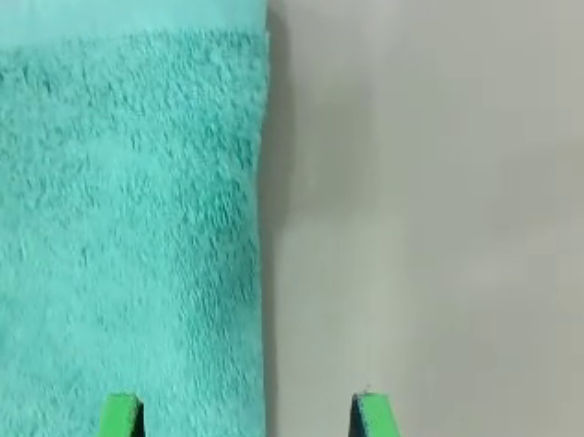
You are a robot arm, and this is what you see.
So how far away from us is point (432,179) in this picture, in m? 0.209 metres
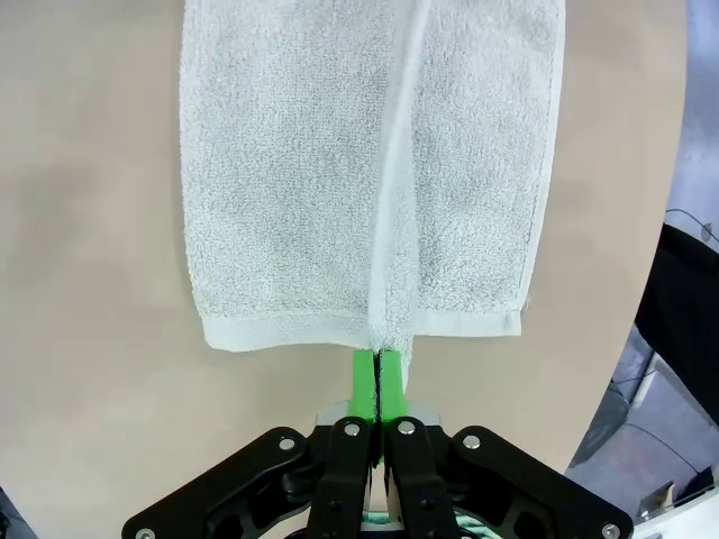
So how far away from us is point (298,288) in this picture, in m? 0.213 metres
